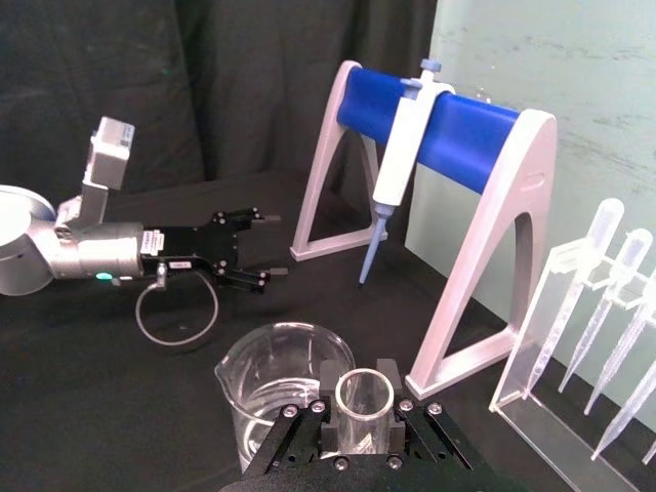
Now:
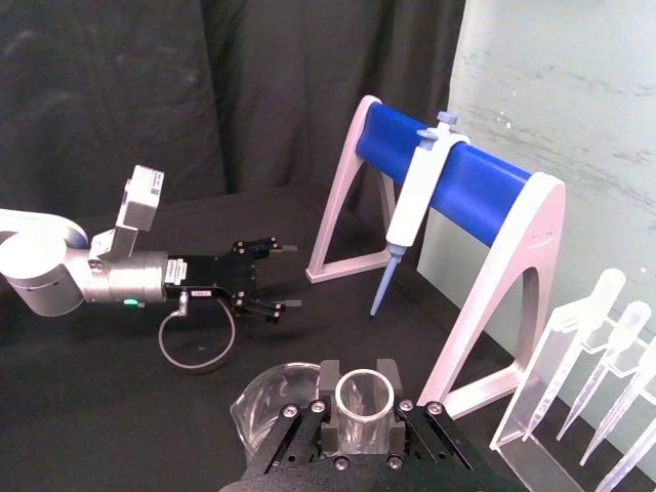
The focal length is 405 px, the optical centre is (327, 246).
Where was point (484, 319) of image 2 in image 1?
[478, 270]
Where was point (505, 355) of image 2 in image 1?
[498, 321]
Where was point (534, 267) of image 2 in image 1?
[527, 212]
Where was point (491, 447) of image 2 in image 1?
[491, 408]
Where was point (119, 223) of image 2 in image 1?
[86, 181]
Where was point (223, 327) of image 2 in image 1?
[205, 305]
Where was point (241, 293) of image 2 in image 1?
[223, 262]
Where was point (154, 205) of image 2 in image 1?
[124, 158]
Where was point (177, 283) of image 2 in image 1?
[154, 254]
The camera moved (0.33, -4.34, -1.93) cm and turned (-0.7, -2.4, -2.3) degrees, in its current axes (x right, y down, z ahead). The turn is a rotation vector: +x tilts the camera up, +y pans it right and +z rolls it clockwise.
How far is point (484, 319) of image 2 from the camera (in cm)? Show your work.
Match in image 1: (478, 270)
Lens distortion: small
With the camera's turn undone = (478, 270) rotated by (0.7, 2.4, 2.3) degrees = (497, 272)
Parallax in y = 272 − 319 = -47 px
Pixels from centre = 272 − 246 = 26 px
Depth = (focal length × move down − pixels from centre × move ahead) / parallax = (405 × (-4.34) − 26 × (-1.93)) / (-47) = (-1757.7 − (-50.18)) / (-47) = -1707.52 / (-47) = 36.3 cm
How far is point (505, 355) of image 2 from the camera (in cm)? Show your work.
Match in image 1: (498, 321)
Lens distortion: small
With the camera's turn undone = (498, 321) rotated by (0.7, 2.4, 2.3) degrees = (515, 324)
Parallax in y = 324 − 355 = -31 px
Pixels from centre = 324 − 246 = 78 px
Depth = (focal length × move down − pixels from centre × move ahead) / parallax = (405 × (-4.34) − 78 × (-1.93)) / (-31) = (-1757.7 − (-150.54)) / (-31) = -1607.16 / (-31) = 51.8 cm
